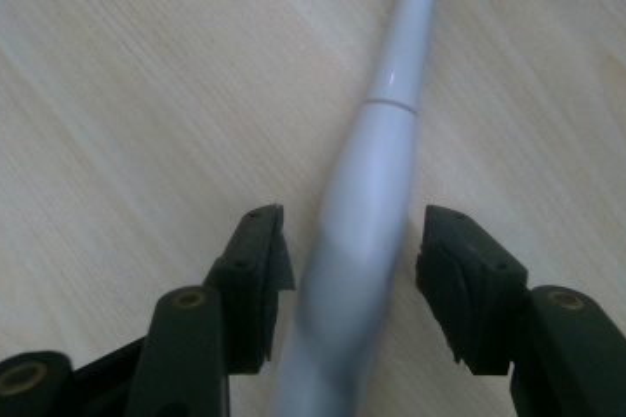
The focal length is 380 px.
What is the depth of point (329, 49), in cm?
12.2
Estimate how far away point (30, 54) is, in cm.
12.2
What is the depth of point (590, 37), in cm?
12.1
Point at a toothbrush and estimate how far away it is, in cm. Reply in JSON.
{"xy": [329, 348], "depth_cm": 10.4}
